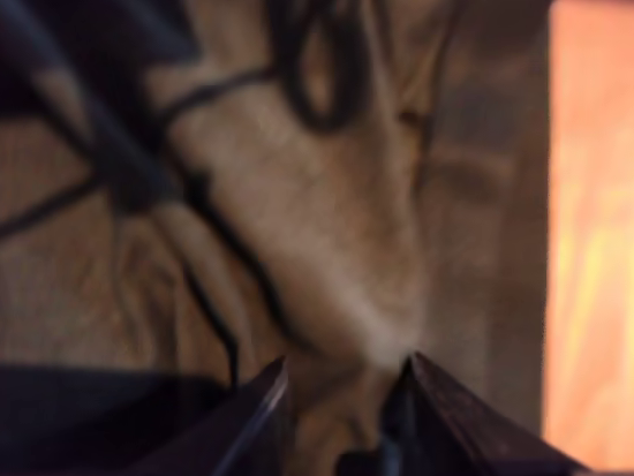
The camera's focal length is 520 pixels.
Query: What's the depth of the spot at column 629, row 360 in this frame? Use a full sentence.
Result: The spot at column 629, row 360 appears at a camera distance of 16.9 centimetres.
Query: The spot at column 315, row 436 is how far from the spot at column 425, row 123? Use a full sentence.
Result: The straight-line distance between the spot at column 425, row 123 and the spot at column 315, row 436 is 10.2 centimetres.
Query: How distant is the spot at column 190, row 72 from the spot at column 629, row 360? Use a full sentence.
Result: The vector from the spot at column 629, row 360 to the spot at column 190, row 72 has a length of 16.6 centimetres.
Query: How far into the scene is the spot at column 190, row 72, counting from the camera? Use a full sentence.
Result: The image puts the spot at column 190, row 72 at a depth of 15.3 centimetres.
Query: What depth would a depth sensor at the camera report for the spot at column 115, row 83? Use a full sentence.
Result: The spot at column 115, row 83 sits 15.0 centimetres from the camera.
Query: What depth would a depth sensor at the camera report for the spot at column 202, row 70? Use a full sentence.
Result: The image puts the spot at column 202, row 70 at a depth of 15.4 centimetres.
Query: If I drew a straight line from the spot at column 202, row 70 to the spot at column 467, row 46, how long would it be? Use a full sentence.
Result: Measured in 3D, the distance from the spot at column 202, row 70 to the spot at column 467, row 46 is 8.5 centimetres.
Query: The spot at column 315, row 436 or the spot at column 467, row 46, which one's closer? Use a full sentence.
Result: The nearer to the camera, of the spot at column 467, row 46 and the spot at column 315, row 436, is the spot at column 315, row 436.
